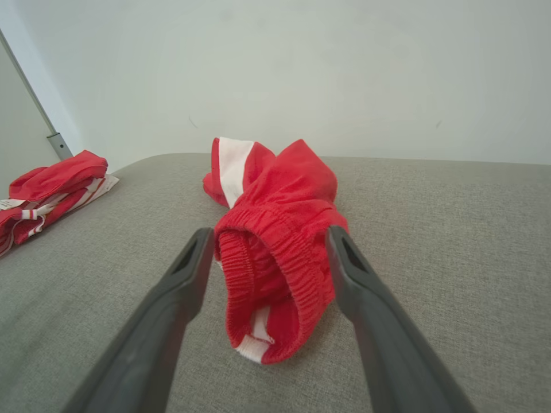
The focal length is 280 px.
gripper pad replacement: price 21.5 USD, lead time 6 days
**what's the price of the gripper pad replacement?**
The gripper pad replacement costs 21.5 USD.

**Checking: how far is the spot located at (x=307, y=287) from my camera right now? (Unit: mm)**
143 millimeters

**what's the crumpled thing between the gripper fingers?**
a piece of red and white fabric

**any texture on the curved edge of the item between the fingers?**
gathered, ribbed elastic-looking edge

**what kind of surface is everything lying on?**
a flat grey surface

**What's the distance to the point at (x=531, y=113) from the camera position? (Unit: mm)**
416 millimeters

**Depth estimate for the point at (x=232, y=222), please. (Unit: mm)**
156 millimeters

